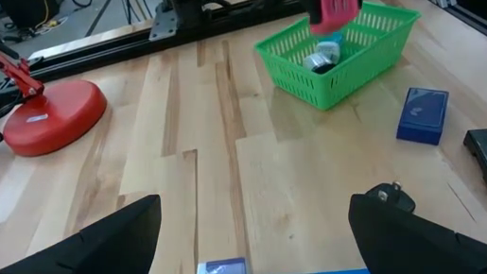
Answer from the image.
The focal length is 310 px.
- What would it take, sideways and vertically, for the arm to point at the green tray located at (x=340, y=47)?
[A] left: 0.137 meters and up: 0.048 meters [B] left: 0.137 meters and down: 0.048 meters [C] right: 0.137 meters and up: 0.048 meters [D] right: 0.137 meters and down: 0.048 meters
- [C] right: 0.137 meters and up: 0.048 meters
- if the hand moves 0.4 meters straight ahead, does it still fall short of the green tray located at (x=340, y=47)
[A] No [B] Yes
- [A] No
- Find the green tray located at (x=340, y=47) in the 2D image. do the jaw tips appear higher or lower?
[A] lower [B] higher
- [A] lower
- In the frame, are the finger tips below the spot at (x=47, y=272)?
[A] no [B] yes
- [A] no
